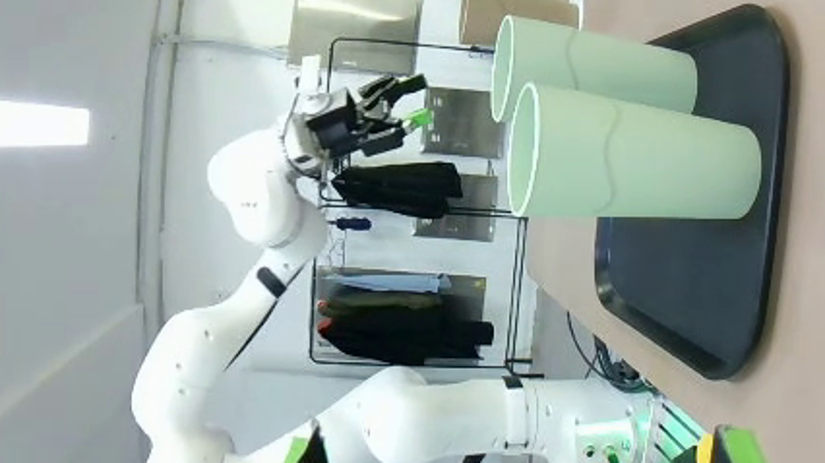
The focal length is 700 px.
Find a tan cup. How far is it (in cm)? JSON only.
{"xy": [483, 8], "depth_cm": 89.1}
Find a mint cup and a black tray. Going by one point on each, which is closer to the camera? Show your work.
Mint cup: at (585, 154), depth ~ 41.5 cm
Black tray: at (684, 281), depth ~ 55.9 cm
Compare the depths: 41.5 < 55.9
Closer: mint cup
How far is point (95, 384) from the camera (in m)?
3.18
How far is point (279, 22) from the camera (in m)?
4.12
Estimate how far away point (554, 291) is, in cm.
96.6
